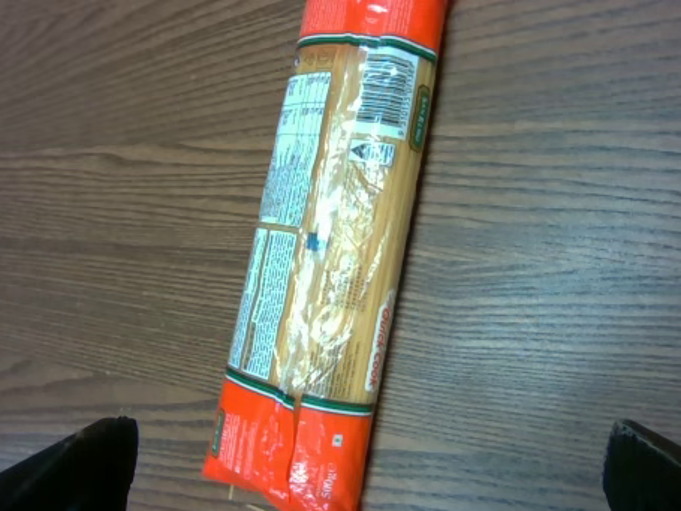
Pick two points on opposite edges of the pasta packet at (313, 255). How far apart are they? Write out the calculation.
True size ≈ 8.0 cm
Endpoints: (253, 246), (402, 270)
Apparent size = √((402 − 253)² + (270 − 246)²) = 151 px
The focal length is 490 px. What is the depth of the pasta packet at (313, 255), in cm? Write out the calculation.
Depth = focal length × true size ÷ apparent size = 490 × 8.0 ÷ 151 = 26.0 cm
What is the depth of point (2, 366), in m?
0.372
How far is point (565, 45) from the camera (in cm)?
24.4
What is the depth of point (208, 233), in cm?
31.3
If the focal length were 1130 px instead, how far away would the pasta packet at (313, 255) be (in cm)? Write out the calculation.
Depth = focal length × true size ÷ apparent size = 1130 × 8.0 ÷ 151 = 59.9 cm
